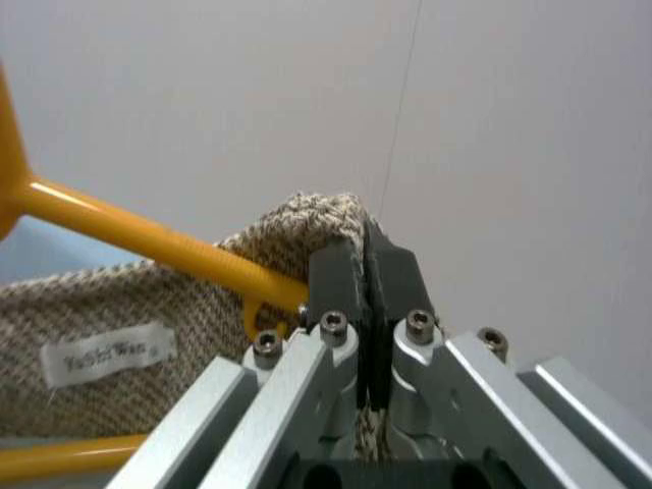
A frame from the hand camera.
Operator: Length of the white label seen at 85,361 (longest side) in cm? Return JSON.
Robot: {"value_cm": 6.1}
